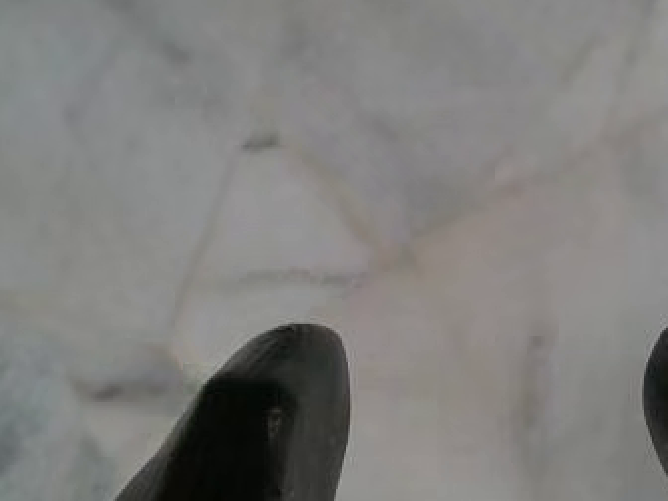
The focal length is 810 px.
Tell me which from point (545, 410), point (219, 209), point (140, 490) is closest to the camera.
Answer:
point (140, 490)

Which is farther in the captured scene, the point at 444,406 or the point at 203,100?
the point at 203,100

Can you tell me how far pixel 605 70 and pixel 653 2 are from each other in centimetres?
7.6

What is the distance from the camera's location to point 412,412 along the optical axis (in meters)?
0.68

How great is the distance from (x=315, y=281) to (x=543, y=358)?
0.21m

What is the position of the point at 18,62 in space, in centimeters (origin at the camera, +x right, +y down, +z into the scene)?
(-32.6, -19.5, 90.9)

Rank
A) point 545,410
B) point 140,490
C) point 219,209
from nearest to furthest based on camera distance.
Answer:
1. point 140,490
2. point 545,410
3. point 219,209

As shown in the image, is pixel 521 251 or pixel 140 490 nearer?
pixel 140 490

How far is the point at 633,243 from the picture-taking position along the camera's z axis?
65.7 cm

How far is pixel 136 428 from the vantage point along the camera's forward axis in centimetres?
75.0

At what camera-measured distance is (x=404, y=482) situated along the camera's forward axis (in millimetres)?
669

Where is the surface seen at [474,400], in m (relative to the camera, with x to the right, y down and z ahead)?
(0.117, 0.127, 0.666)

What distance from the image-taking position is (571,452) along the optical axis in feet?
2.09

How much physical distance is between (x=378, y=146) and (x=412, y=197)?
0.06 meters

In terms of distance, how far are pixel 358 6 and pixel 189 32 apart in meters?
0.18

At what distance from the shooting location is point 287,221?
75.1 centimetres

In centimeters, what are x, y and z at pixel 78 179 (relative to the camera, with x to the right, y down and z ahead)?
(-25.3, -6.9, 85.5)

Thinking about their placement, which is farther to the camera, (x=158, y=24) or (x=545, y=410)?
(x=158, y=24)

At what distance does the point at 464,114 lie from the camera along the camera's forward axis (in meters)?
0.72

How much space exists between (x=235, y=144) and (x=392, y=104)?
0.16m

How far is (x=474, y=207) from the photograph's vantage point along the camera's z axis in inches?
27.61

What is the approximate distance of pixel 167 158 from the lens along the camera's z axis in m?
0.82

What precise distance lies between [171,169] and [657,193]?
45.4 centimetres
